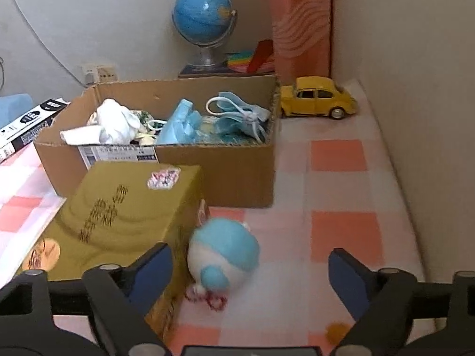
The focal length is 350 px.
Looking at the globe and the yellow toy car, the one further back is the globe.
The blue-and-white plush toy is approximately 47 millimeters in width.
Between the blue-and-white plush toy and the cardboard box at pixel (238, 173), the one that lies farther from the camera is the cardboard box.
